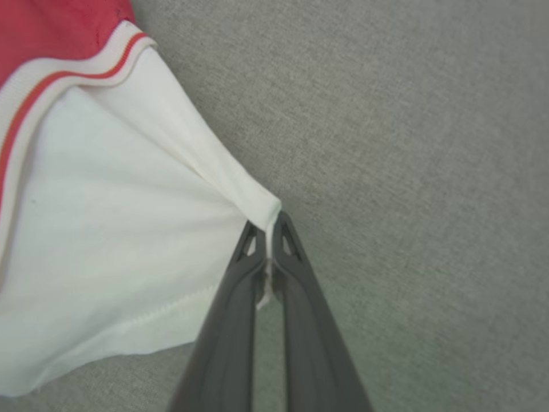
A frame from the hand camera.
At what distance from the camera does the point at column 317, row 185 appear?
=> I'd say 13.7 centimeters.
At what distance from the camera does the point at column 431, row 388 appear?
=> I'd say 13.0 centimeters.
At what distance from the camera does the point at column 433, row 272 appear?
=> I'd say 13.8 centimeters.
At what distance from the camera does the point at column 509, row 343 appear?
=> I'd say 13.8 centimeters.
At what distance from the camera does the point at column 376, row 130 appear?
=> I'd say 14.5 centimeters.
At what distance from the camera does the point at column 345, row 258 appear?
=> I'd say 13.4 centimeters.
